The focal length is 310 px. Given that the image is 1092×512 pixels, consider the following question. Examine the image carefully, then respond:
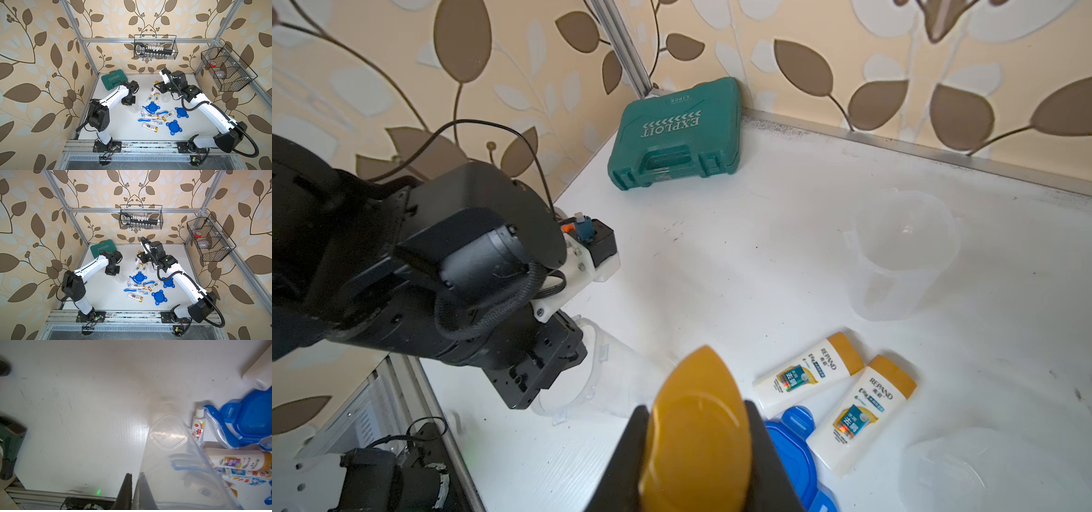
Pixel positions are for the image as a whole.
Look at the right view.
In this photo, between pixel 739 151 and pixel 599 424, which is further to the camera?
pixel 739 151

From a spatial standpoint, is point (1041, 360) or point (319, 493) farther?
point (319, 493)

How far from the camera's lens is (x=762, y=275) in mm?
438

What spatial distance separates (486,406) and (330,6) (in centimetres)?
55.4

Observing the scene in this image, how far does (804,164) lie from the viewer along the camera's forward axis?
19.61 inches

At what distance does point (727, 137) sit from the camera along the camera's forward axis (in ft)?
1.661

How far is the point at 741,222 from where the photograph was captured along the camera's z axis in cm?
48.9

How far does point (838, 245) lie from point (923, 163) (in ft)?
0.555

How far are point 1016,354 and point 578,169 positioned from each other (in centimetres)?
79.5

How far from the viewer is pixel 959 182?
0.400 meters

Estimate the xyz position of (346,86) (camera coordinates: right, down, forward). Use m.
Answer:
(-0.479, -0.226, 0.446)

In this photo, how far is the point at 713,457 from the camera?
2.74 inches

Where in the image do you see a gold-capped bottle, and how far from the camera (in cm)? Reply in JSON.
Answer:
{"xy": [697, 458], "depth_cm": 6.9}

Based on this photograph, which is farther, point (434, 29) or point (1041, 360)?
point (434, 29)

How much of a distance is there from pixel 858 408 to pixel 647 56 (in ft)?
2.344

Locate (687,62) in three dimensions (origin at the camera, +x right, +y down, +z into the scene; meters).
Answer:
(0.013, -0.368, 0.619)

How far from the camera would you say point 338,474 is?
37.5 centimetres

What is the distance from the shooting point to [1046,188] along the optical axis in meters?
0.362
